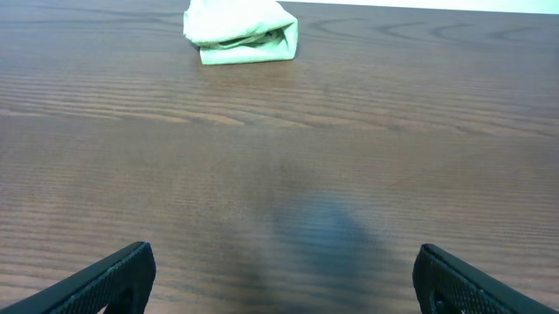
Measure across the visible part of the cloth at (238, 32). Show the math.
True span ~ 14.5 cm
Edges: (183, 32), (297, 32)
Span in pixels = 297 - 183 = 114 px
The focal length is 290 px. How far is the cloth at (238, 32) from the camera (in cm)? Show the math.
Depth = focal length * true span / span in pixels = 290 * 14.5 / 114 = 36.9 cm
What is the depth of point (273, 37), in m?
0.39
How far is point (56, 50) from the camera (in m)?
0.40
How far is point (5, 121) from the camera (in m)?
0.30
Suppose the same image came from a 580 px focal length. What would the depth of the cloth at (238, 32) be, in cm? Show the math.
Depth = focal length * true span / span in pixels = 580 * 14.5 / 114 = 73.8 cm
